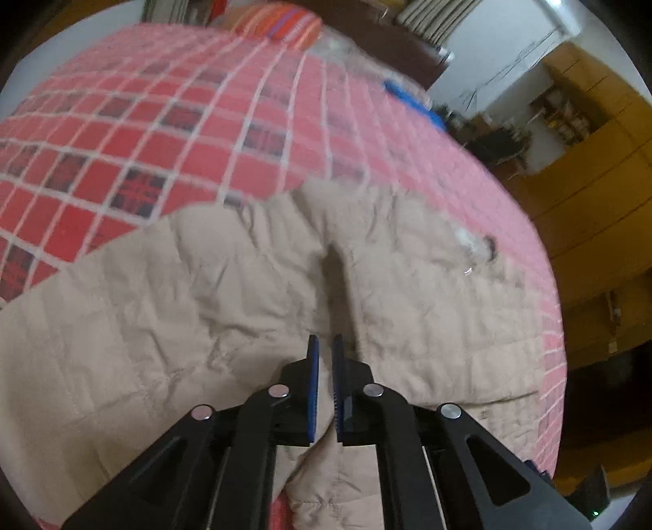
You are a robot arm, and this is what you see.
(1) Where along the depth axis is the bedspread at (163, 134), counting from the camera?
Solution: About 162 mm
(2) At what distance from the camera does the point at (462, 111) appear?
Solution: About 2026 mm
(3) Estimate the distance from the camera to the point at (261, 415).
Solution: About 63 mm
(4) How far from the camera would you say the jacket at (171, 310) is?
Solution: About 117 mm
